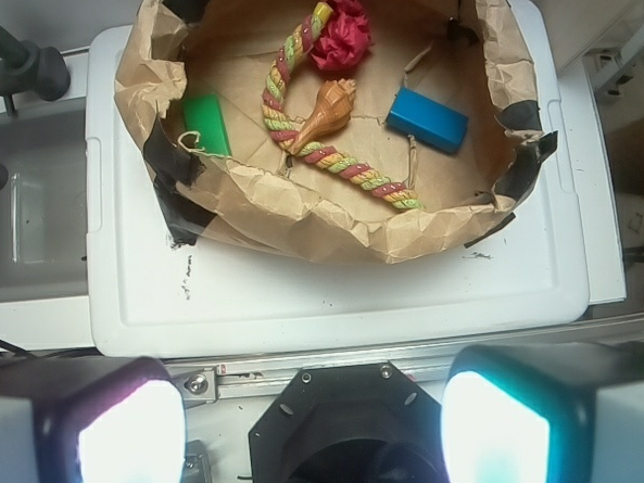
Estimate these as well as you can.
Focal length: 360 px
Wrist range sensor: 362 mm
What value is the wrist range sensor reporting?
The wrist range sensor is reporting 362 mm.
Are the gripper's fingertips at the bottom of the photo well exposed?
No, they are partly overexposed and glowing.
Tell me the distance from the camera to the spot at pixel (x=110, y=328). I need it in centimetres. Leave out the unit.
28.9
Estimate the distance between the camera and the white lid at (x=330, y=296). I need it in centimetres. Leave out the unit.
29.6
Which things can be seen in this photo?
There is a brown paper bag with black tape holding a twisted rope, a shell, a green block, a blue block and a crumpled red item, all on a white plastic surface near a sink and gripper parts.
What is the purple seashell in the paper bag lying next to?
The shell is orange-brown, not purple; it's by the rope.
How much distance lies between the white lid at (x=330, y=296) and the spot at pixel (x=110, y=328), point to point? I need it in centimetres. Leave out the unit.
19.0
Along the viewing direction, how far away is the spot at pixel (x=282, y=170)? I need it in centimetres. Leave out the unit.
29.5
